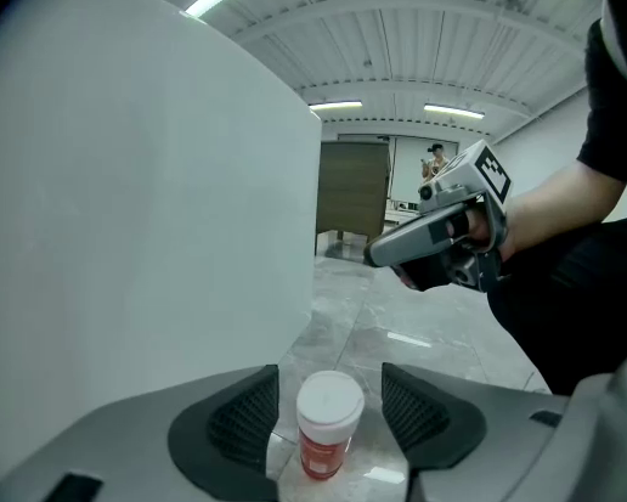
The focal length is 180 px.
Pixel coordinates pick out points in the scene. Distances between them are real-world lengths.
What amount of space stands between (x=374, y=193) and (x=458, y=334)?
2.862 ft

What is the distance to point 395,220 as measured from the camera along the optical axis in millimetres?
4937

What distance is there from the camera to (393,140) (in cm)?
466.1

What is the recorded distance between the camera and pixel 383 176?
3.376 feet

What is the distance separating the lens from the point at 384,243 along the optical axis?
16.2 cm

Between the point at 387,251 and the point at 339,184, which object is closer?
the point at 387,251

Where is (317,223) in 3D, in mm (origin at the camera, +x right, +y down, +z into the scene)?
(28, -191, 1255)

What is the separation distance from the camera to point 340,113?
4520 mm

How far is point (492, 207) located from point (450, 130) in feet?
19.942

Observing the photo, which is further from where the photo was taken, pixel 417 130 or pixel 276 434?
pixel 417 130

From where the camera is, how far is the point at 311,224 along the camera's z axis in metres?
0.513

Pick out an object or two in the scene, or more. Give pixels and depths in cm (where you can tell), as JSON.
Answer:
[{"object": "wooden cabinet", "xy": [352, 192], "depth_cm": 112.0}, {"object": "bottle", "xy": [329, 423]}]

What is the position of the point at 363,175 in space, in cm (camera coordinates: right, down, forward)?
(29.9, -46.5, 107.2)

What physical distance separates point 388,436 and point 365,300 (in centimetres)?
53.0

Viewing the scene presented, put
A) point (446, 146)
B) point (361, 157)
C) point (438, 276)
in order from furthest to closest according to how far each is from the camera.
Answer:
1. point (446, 146)
2. point (361, 157)
3. point (438, 276)

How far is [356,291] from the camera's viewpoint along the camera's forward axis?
31.84 inches

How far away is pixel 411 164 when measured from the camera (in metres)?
4.627

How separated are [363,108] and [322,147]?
172.00 inches
